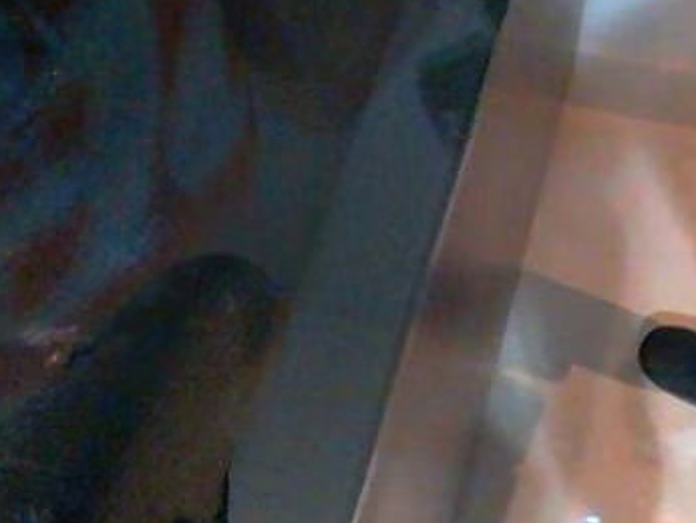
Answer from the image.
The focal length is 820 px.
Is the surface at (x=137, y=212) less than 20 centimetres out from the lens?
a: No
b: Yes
a
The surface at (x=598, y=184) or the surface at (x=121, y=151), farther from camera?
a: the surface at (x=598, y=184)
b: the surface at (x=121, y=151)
a
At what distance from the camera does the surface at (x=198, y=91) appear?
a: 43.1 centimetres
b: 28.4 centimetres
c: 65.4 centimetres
b
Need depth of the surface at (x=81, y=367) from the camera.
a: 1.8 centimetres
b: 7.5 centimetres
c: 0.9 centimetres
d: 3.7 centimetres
b
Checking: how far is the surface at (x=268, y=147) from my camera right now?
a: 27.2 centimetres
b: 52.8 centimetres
a
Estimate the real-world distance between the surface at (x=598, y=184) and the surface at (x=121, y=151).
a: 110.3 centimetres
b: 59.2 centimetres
b
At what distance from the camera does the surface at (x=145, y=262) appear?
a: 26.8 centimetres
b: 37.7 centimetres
a
